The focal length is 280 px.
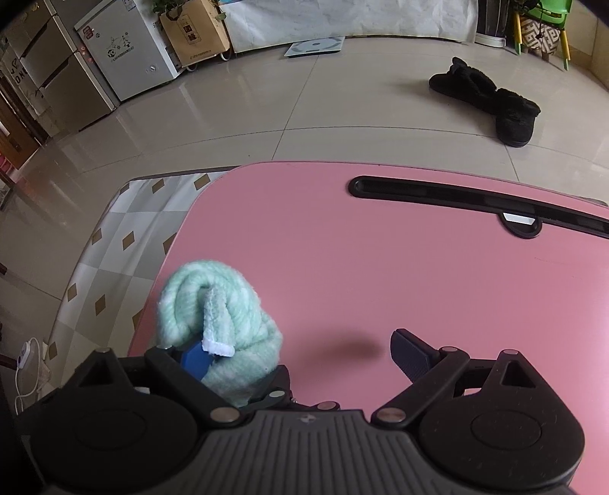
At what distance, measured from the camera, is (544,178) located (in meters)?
0.482

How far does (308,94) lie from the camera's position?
0.804 meters

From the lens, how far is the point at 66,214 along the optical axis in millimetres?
857

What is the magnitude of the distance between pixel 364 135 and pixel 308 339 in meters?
0.616

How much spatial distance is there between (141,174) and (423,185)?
0.907 m

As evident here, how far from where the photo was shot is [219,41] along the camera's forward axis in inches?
40.58

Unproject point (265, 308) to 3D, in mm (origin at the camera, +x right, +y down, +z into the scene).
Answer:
(-29, 30, 192)

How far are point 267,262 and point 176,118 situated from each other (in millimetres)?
1065

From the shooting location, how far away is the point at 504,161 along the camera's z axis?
0.526m

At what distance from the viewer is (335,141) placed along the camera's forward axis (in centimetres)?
65.5

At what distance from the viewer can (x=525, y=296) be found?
0.496ft

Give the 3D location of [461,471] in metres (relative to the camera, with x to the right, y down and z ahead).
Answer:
(0.028, 0.038, 0.036)

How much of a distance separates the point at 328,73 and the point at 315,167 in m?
0.870

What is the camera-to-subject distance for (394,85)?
74.7 centimetres

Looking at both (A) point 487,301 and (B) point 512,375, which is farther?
(A) point 487,301

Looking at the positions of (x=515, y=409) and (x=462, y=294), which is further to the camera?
(x=462, y=294)

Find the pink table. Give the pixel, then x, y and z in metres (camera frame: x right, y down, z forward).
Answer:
(380, 267), at (0.050, 0.001, 0.187)

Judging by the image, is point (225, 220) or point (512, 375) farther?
point (225, 220)
